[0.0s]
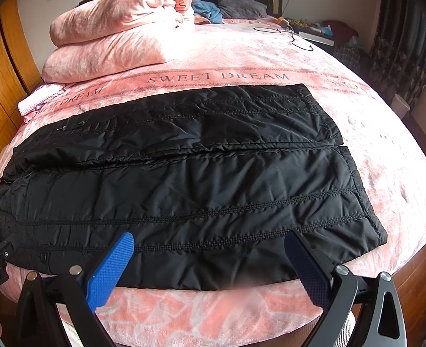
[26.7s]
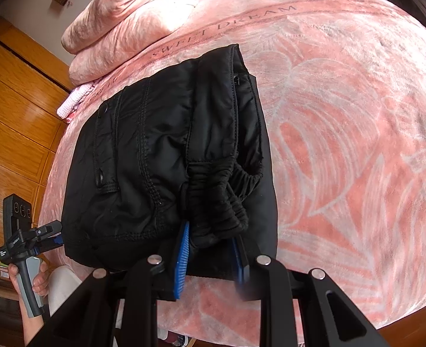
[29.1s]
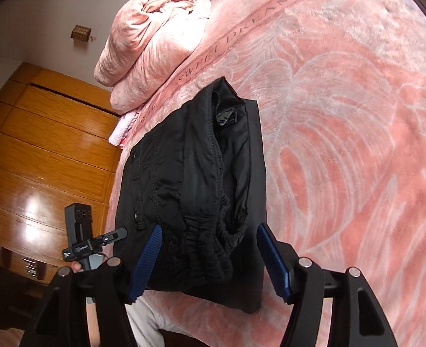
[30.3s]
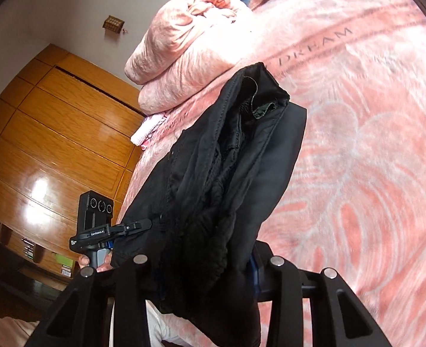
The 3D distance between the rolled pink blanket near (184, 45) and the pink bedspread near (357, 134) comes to 645 millimeters.
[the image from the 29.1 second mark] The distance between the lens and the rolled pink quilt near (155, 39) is 532 millimeters.
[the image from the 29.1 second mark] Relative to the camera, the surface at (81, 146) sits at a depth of 1705 millimeters.
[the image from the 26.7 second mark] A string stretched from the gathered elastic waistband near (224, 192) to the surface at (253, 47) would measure 264 millimeters.
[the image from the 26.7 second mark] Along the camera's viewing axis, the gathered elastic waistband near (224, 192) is 115 millimeters out.
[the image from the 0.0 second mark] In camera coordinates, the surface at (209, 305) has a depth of 170 millimeters.
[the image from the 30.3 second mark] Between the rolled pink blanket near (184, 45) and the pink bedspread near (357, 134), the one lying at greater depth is the rolled pink blanket.
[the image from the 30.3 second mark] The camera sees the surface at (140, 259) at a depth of 75 millimeters.
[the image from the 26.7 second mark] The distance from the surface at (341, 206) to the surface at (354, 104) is 113 millimeters.
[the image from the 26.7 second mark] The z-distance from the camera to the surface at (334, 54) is 173 millimeters.
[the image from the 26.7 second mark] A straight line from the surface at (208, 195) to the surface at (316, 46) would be 270 millimeters long.
